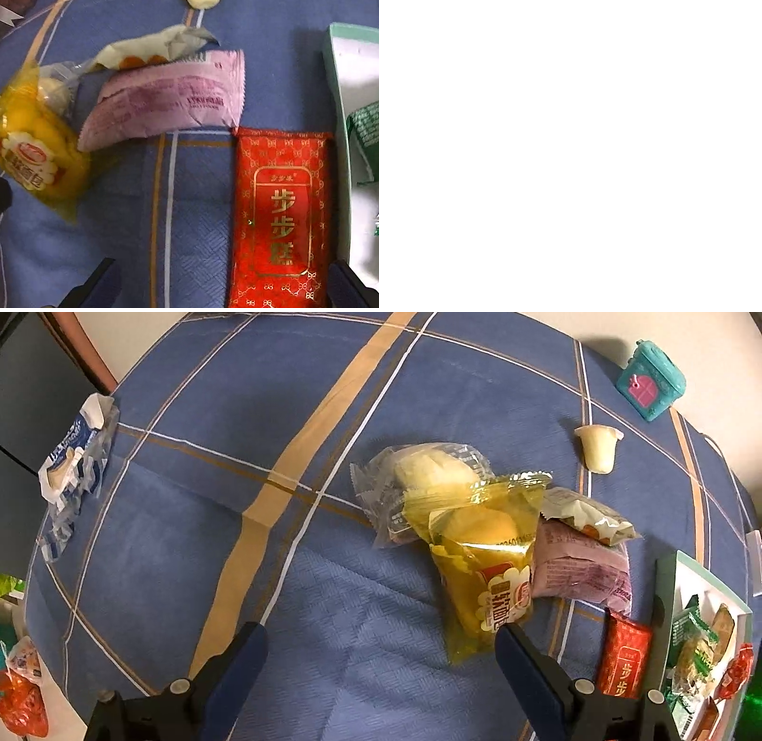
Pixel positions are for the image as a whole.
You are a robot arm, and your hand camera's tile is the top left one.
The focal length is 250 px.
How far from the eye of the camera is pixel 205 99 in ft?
0.421

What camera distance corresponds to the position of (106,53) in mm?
143

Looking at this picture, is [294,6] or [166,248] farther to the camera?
[294,6]

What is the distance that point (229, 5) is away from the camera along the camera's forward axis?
185 mm

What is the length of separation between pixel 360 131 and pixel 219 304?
12.6 cm

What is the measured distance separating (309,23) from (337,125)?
100mm

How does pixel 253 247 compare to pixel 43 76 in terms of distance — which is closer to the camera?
pixel 253 247

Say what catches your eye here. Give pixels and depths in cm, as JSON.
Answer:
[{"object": "pink packet", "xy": [174, 101], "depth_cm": 13.3}, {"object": "yellow bread packet", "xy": [34, 156], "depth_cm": 12.6}, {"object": "white tray", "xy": [367, 246], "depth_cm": 10.7}, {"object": "red snack packet", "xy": [278, 224], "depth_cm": 12.0}]

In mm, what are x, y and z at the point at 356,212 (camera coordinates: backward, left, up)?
(-114, -96, -31)

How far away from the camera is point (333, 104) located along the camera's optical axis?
0.138 m

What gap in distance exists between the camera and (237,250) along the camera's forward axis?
0.124 metres

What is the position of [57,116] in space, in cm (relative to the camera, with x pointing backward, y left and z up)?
(-16.0, 9.7, 3.0)

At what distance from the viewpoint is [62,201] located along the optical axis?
0.495 feet

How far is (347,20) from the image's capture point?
151 millimetres

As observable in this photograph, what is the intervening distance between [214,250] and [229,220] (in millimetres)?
20

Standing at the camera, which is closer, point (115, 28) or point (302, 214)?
point (302, 214)

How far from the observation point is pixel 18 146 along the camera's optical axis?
0.120 m

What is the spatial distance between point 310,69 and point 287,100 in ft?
0.104
